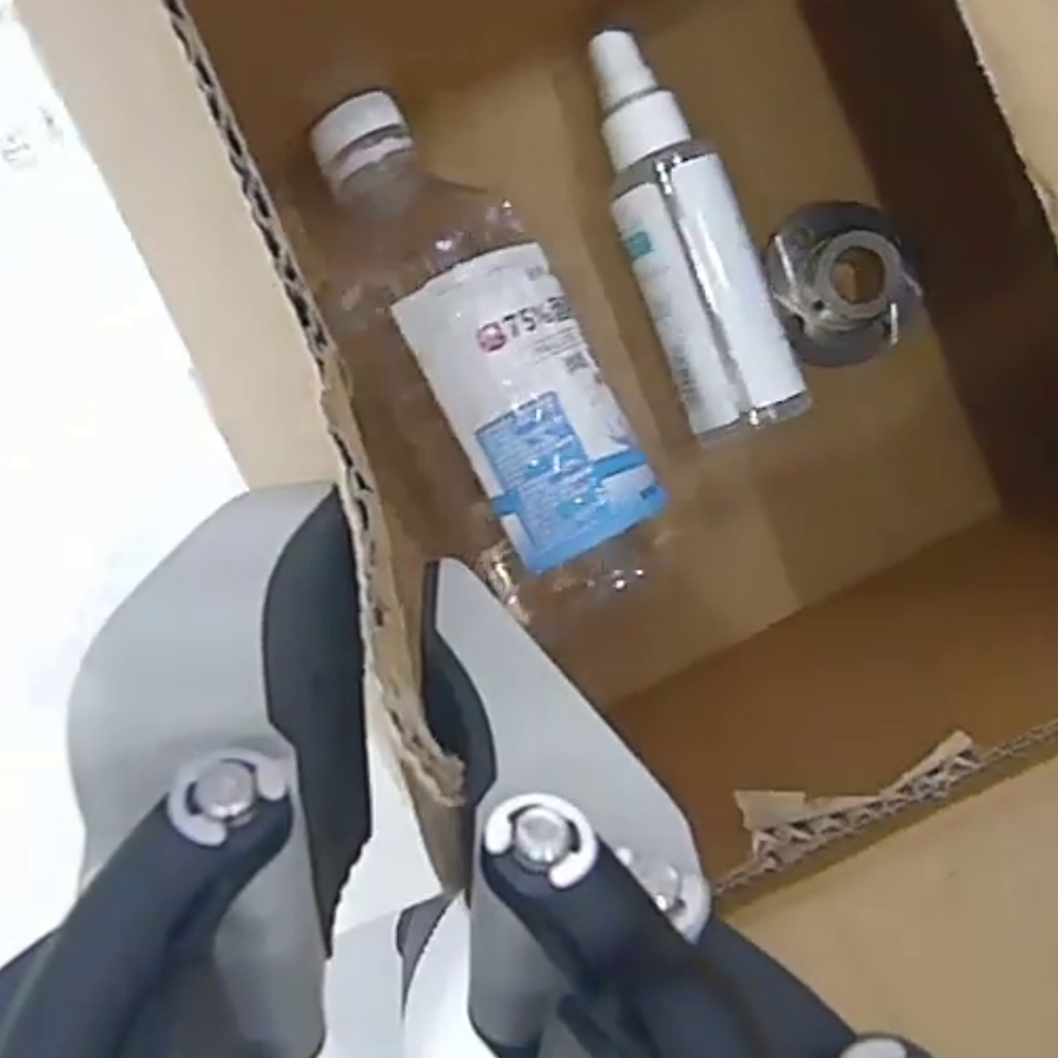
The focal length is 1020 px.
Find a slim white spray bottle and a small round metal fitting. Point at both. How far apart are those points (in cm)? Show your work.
Slim white spray bottle: at (691, 267), depth: about 27.0 cm
Small round metal fitting: at (845, 275), depth: about 29.2 cm
Difference across the image: about 5.2 cm
Depth difference = 29.2 - 27.0 = 2.2 cm
Total distance = sqrt(difference across the image^2 + depth difference^2) = sqrt(5.2^2 + 2.2^2) = 5.6 cm
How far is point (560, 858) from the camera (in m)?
0.09
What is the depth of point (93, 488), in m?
0.32
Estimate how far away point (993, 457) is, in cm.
30.4
